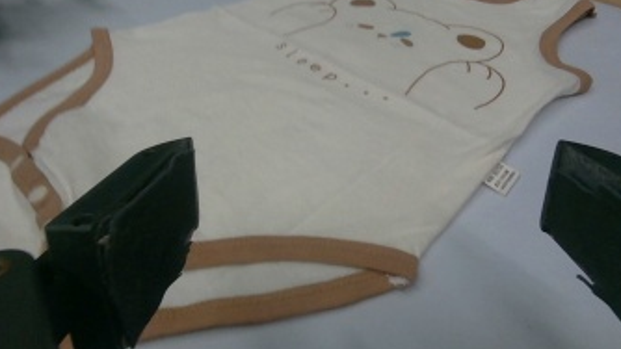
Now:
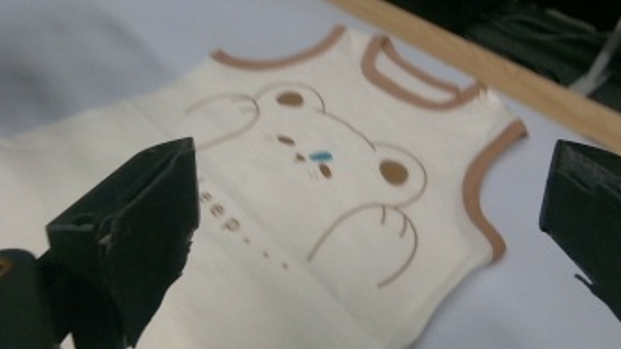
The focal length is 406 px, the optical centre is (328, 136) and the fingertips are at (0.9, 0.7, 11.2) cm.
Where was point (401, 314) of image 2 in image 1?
[501, 122]
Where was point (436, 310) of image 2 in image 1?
[533, 118]
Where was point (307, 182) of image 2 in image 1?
[392, 50]
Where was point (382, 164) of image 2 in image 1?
[458, 37]
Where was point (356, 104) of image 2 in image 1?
[424, 3]
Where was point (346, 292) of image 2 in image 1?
[446, 112]
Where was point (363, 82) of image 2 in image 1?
out of view
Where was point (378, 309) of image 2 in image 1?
[478, 120]
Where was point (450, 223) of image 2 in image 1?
[533, 69]
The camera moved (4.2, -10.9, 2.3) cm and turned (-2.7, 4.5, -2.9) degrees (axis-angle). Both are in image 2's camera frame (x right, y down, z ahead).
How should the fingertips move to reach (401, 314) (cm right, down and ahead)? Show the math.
Same point in image 1: (501, 122)
Lens distortion: small
Corrected for the turn = (501, 122) rotated by (2.7, -4.5, 2.9) degrees = (466, 111)
Shift in y = 111 - 314 = -203 px
Pixels from centre = 111 - 136 = -25 px
Depth = (focal length * move down - pixels from centre * move ahead) / shift = (406 * (-10.9) - (-25) * 2.3) / (-203) = (-4425.4 - (-57.5)) / (-203) = -4367.9 / (-203) = 21.5 cm
Right of the camera = (x - centre x) * depth / focal length = (401 - 328) * 21.5 / 406 = 3.9 cm
Down from the camera = (y - centre y) * depth / focal length = (314 - 136) * 21.5 / 406 = 9.4 cm
From the fingertips = (right, down, depth) - fingertips = (3.9, 9.4, 21.5) - (0.9, 0.7, 11.2) = (3.0, 8.7, 10.3) cm
Between the fingers? no
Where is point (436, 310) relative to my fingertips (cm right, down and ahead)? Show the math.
Same point in image 1: (533, 118)
Lens distortion: small
Corrected for the turn = (533, 118) rotated by (2.7, -4.5, 2.9) degrees = (496, 109)
Shift in y = 109 - 310 = -201 px
Pixels from centre = 109 - 136 = -27 px
Depth = (focal length * move down - pixels from centre * move ahead) / shift = (406 * (-10.9) - (-27) * 2.3) / (-201) = (-4425.4 - (-62.1)) / (-201) = -4363.3 / (-201) = 21.7 cm
Right of the camera = (x - centre x) * depth / focal length = (436 - 328) * 21.7 / 406 = 5.8 cm
Down from the camera = (y - centre y) * depth / focal length = (310 - 136) * 21.7 / 406 = 9.3 cm
From the fingertips = (right, down, depth) - fingertips = (5.8, 9.3, 21.7) - (0.9, 0.7, 11.2) = (4.9, 8.6, 10.5) cm
Between the fingers? no
